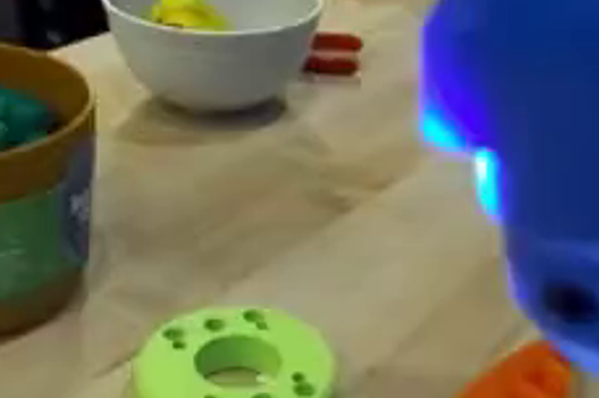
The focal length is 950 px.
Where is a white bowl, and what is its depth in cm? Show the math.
Pixel: (213, 72)
Endpoints: (113, 35), (312, 35)
Span in the image = 312 - 113 = 199 px
Actual span ≈ 13.0 cm
Depth = focal length · actual span / span in the image = 950 · 13.0 / 199 = 62.1 cm
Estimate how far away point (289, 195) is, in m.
0.584
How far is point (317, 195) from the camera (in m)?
0.587
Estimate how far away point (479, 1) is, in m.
0.106
